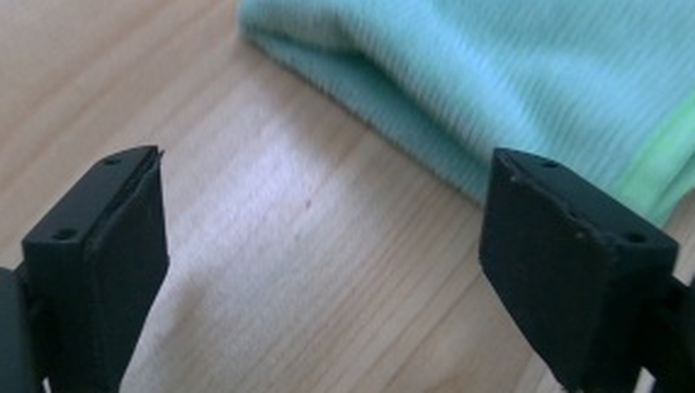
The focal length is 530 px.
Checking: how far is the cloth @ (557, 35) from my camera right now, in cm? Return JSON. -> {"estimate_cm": 15.9}
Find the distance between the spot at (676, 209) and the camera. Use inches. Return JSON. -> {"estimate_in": 6.3}
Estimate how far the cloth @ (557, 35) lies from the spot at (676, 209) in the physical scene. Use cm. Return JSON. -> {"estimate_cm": 6.1}
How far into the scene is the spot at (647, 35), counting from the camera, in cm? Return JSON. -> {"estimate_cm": 16.1}
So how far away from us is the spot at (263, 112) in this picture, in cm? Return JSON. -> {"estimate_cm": 15.0}
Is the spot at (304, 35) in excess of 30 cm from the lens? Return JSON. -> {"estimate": false}
